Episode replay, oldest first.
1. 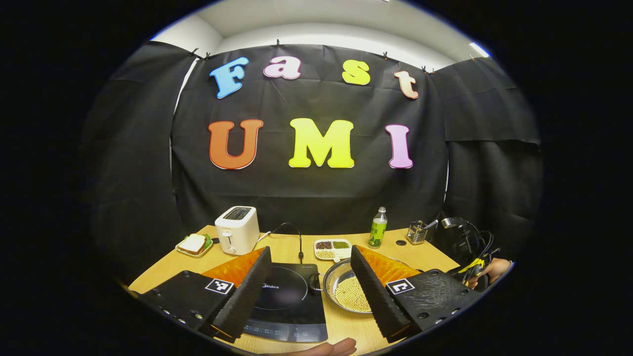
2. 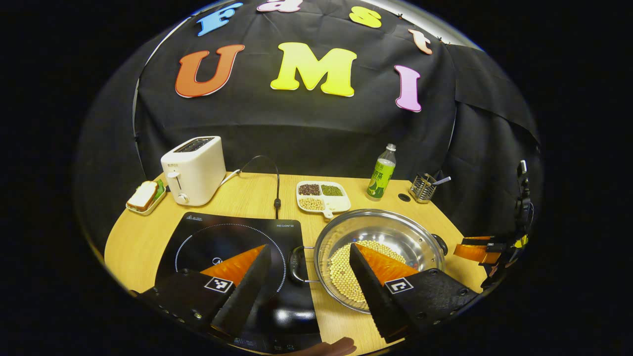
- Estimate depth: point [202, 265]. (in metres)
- About 0.167 m
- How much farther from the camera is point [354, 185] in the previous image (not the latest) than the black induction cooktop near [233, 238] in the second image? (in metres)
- 0.584 m
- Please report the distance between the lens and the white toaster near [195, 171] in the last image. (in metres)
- About 0.296 m
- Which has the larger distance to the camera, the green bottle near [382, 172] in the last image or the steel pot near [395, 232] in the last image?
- The green bottle
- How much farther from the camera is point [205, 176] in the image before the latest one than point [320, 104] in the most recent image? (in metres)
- 0.138 m
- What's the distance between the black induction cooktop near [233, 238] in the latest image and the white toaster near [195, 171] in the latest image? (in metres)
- About 0.204 m
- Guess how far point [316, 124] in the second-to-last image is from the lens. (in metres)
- About 0.798 m
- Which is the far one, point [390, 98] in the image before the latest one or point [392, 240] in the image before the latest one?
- Point [390, 98] in the image before the latest one
